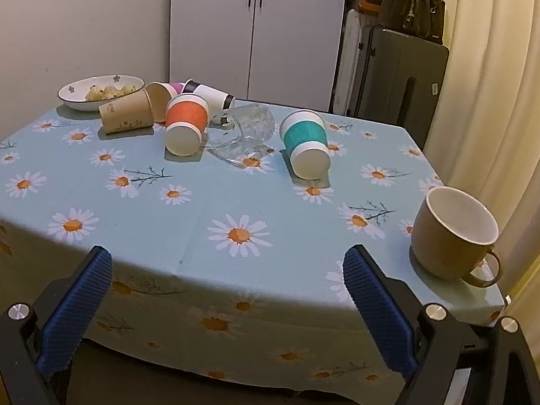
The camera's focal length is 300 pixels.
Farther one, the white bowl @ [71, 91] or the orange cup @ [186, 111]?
the white bowl
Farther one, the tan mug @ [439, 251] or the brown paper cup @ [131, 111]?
the brown paper cup
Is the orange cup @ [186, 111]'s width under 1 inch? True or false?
false
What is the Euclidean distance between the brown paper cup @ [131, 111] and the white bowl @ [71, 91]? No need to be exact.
11 inches or so.
